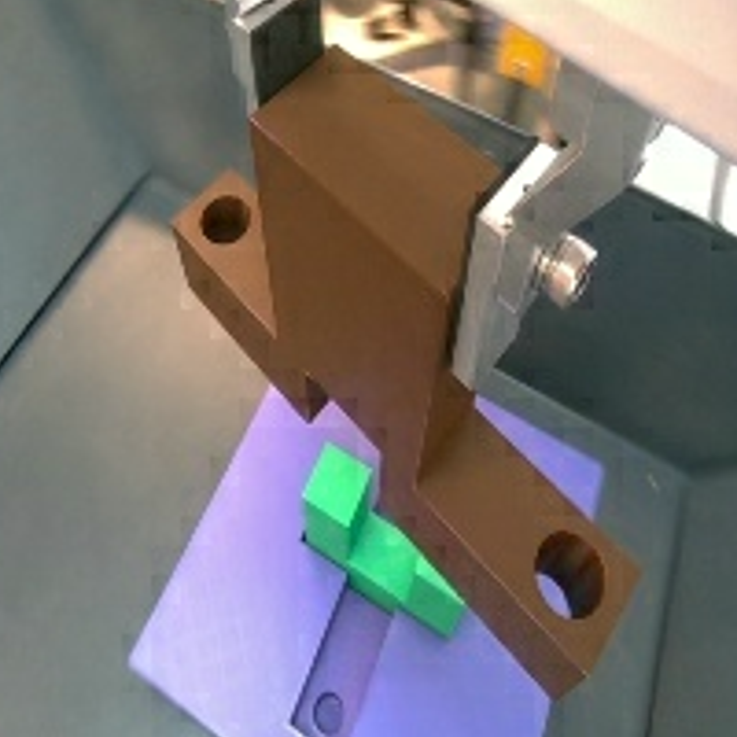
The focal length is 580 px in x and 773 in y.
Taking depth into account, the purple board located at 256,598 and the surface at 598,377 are 29.1 centimetres apart.
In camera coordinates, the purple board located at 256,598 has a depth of 35.3 centimetres.
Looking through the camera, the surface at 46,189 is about 49.5 centimetres away.
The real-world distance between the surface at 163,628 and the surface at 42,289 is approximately 27.8 centimetres.
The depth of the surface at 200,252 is 21.7 centimetres.
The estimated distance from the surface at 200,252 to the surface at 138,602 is 26.0 centimetres.
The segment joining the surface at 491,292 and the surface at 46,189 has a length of 50.3 centimetres.
